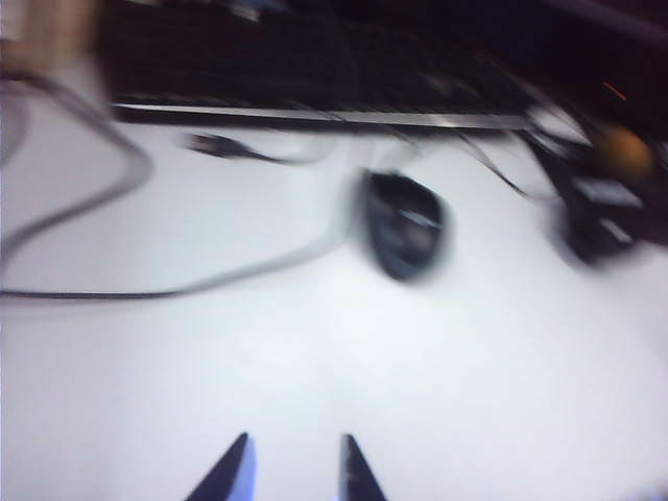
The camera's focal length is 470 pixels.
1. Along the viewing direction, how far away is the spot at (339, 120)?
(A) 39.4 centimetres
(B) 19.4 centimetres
A
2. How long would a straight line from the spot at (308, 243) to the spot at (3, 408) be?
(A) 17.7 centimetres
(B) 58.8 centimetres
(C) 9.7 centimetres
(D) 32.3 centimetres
A
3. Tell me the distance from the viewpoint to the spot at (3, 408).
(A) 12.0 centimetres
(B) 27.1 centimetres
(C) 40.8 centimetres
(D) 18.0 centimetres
D
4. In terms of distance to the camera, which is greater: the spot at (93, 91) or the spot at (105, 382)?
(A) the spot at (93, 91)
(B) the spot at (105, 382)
A
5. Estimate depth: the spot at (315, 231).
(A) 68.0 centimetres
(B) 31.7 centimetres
B
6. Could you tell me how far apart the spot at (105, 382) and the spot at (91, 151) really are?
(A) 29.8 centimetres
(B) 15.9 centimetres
B
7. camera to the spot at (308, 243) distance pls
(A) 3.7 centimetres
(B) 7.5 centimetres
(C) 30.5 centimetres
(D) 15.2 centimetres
C
